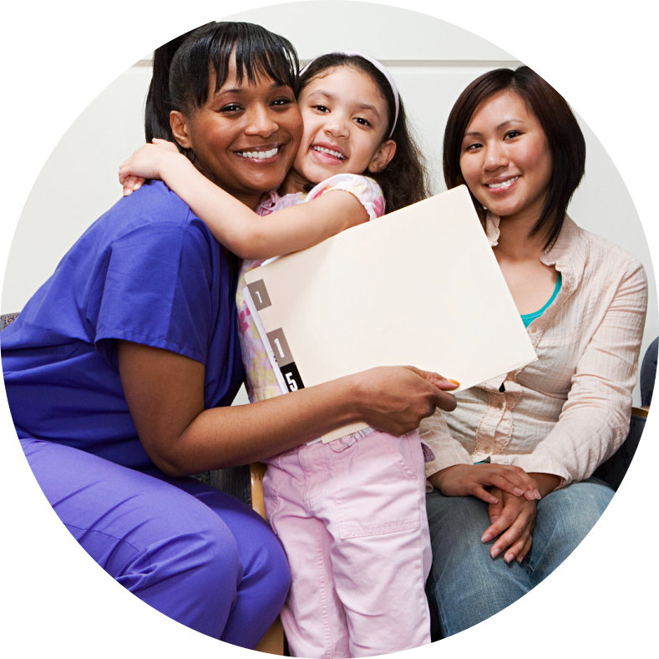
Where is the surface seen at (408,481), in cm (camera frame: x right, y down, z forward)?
(13, 25, 118)

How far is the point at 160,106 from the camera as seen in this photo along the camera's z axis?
4.42 feet

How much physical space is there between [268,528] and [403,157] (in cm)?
78

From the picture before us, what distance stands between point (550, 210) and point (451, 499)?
630mm

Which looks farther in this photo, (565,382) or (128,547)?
(565,382)

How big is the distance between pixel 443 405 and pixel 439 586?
1.09 ft

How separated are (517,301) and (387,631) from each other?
2.33ft

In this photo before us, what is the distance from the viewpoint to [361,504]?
1.16 metres

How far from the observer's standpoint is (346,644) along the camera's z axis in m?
1.21

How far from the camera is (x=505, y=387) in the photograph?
4.75ft

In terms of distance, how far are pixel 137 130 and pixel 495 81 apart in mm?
998

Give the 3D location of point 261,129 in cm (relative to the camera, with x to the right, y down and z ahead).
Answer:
(-11, -33, 119)

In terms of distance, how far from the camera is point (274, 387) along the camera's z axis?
48.3 inches

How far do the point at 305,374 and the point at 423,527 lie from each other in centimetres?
32

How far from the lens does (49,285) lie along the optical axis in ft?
3.96

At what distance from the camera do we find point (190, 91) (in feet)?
4.05

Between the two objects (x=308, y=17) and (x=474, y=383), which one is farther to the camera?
(x=308, y=17)

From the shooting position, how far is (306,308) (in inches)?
46.8

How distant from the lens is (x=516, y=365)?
1147 mm

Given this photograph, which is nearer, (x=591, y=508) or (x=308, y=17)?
(x=591, y=508)

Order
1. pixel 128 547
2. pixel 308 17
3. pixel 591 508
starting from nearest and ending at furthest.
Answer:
pixel 128 547 < pixel 591 508 < pixel 308 17

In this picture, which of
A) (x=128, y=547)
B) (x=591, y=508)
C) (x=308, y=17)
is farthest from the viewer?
(x=308, y=17)

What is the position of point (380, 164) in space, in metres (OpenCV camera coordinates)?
(0.10, -0.33, 1.42)
